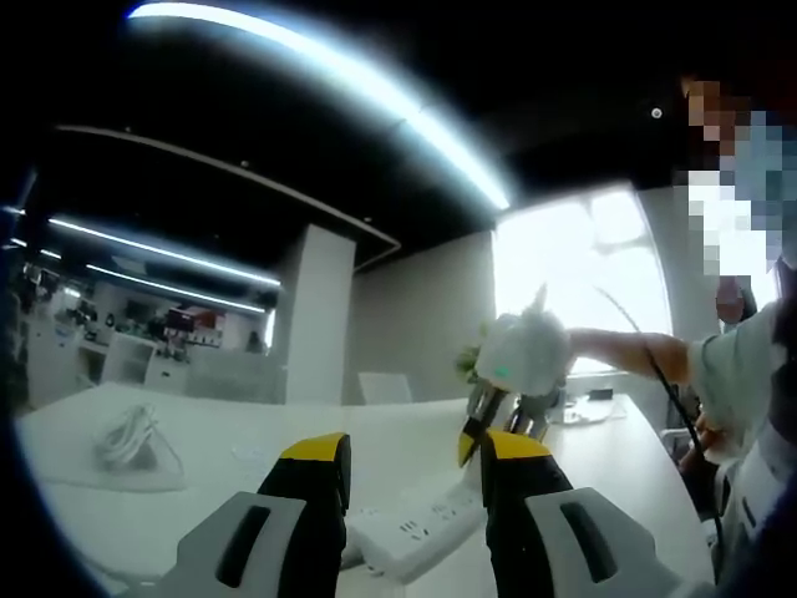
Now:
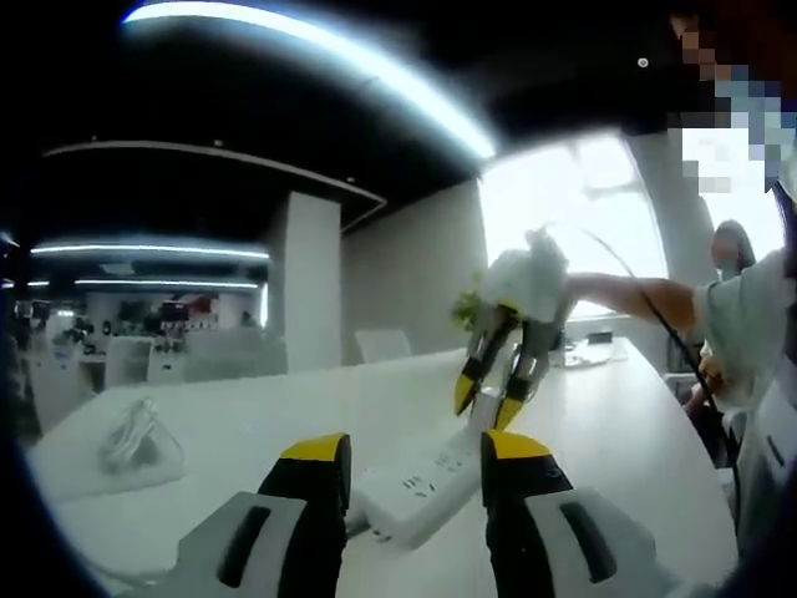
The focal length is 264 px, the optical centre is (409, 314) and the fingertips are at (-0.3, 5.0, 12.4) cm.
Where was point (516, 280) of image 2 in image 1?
[514, 343]
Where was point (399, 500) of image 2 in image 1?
[394, 540]
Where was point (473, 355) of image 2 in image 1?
[474, 415]
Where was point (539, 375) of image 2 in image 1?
[537, 433]
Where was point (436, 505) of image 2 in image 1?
[430, 547]
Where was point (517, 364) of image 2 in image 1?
[515, 423]
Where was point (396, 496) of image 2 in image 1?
[392, 536]
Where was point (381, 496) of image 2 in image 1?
[377, 535]
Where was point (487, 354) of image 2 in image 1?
[487, 412]
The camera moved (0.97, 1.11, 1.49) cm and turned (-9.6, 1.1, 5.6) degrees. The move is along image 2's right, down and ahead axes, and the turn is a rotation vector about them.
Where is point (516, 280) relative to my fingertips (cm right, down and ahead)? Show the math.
Same point in image 1: (514, 343)
Lens distortion: too large to triangulate
Depth by eye: about 21.4 cm
Right of the camera: about 9.2 cm
Down from the camera: about -2.9 cm
From the fingertips = (right, down, depth) - fingertips = (9.2, -2.9, 21.4) - (-0.3, 5.0, 12.4) = (9.5, -7.9, 9.0) cm
Would closing now pinch that exact spot? no
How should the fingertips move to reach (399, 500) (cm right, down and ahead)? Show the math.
Same point in image 1: (394, 540)
Lens distortion: too large to triangulate
Depth by eye: about 16.0 cm
Right of the camera: about -0.8 cm
Down from the camera: about 13.7 cm
From the fingertips = (right, down, depth) - fingertips = (-0.8, 13.7, 16.0) - (-0.3, 5.0, 12.4) = (-0.5, 8.7, 3.6) cm
Would closing now pinch that exact spot? no
